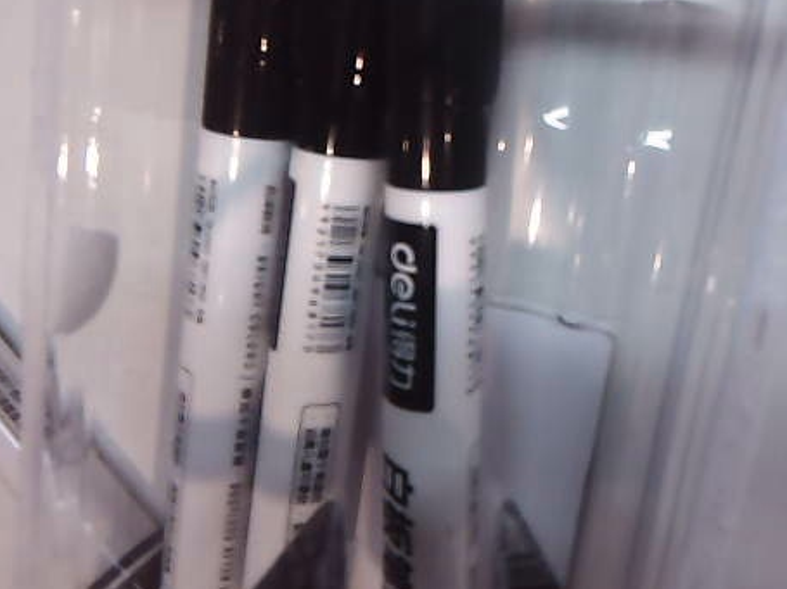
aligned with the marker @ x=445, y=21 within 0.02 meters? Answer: No
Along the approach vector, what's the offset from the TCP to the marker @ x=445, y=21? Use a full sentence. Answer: Along the tool axis, the marker @ x=445, y=21 sits beyond the tool tip by 0.038 meters.
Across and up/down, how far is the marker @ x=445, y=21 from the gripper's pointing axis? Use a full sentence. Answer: The in-plane displacement from the gripper axis to the marker @ x=445, y=21 amounts to 0.002 meters right and 0.047 meters up.
